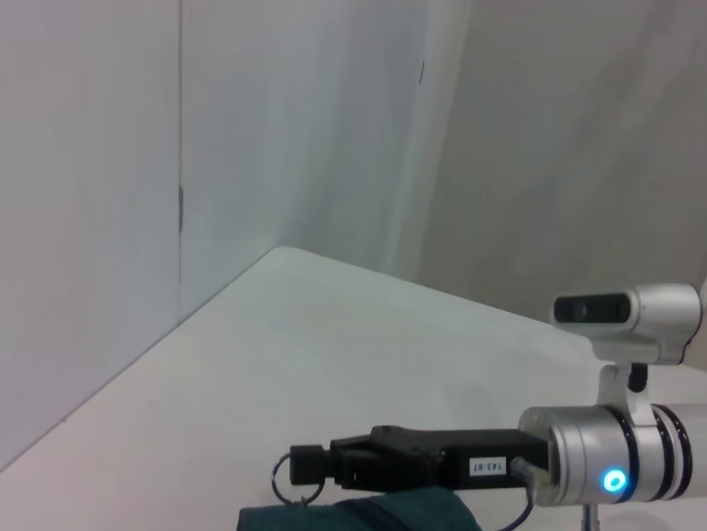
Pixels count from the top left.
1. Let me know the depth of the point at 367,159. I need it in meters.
1.01 meters
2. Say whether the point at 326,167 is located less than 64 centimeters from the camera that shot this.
nope
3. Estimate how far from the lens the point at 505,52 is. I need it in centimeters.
128 centimeters
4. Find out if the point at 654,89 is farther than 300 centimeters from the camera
nope
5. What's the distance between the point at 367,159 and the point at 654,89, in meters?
0.62 meters
